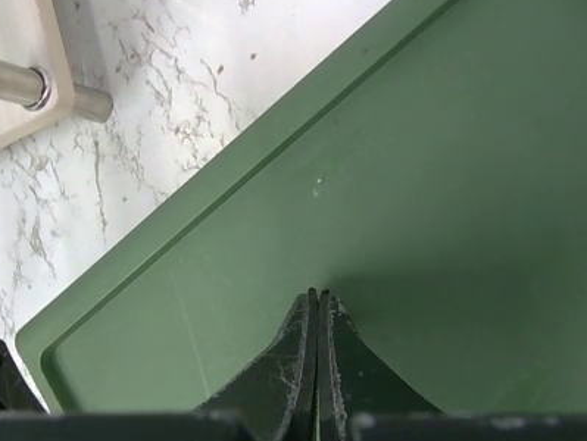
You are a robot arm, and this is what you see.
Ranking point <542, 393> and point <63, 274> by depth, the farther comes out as point <63, 274>.
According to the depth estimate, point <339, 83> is fourteen centimetres from the camera.
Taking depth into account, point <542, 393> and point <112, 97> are forty-one centimetres apart.
